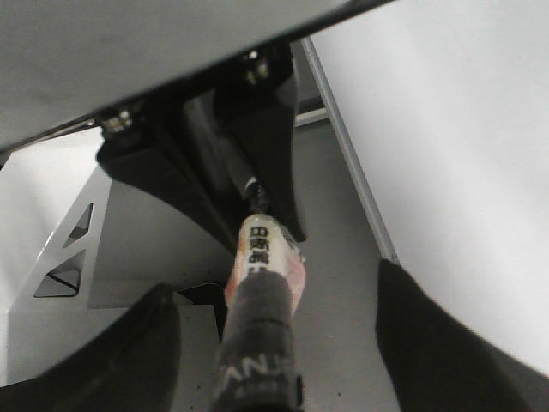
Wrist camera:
- Which lies at the greater depth: the cap at column 258, row 344 or the surface at column 443, row 301? Answer in a sentence.
- The surface at column 443, row 301 is deeper.
- Which is further off, the surface at column 146, row 346 or the surface at column 432, row 239? Answer in a sentence.
- I think the surface at column 432, row 239.
- When you look at this photo, can you tell me which of the two, the surface at column 502, row 372 or the surface at column 437, row 161, is positioned farther away from the camera that took it? Answer in a sentence.
- The more distant is the surface at column 437, row 161.
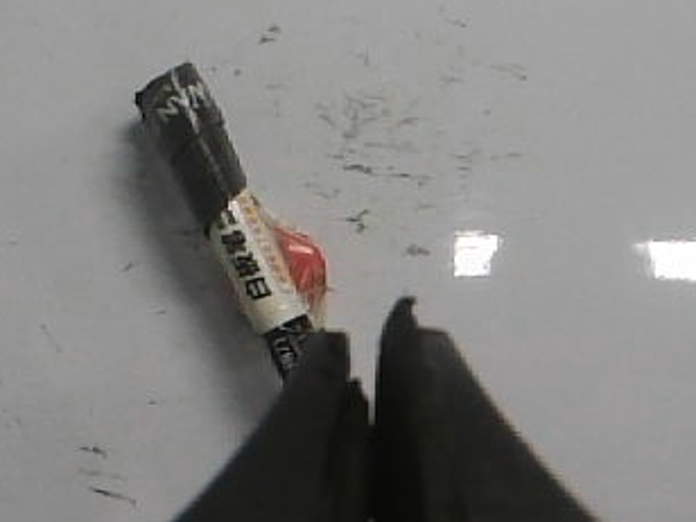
- Which is further off, the surface at column 227, row 486 or the surface at column 676, row 204? Answer in a sentence.
- I think the surface at column 676, row 204.
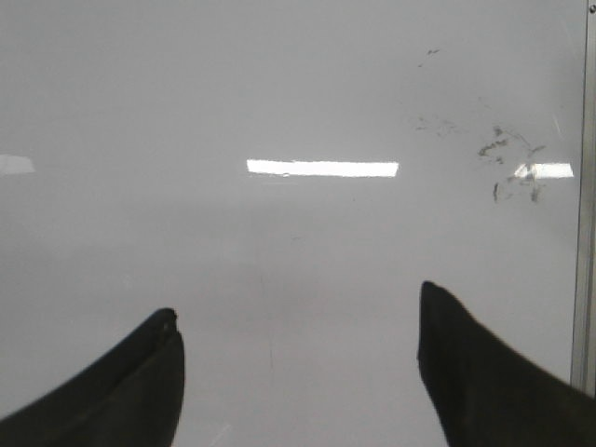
- Which is further off, the surface at column 106, row 386 or the board at column 299, row 92? Answer in a sentence.
- I think the board at column 299, row 92.
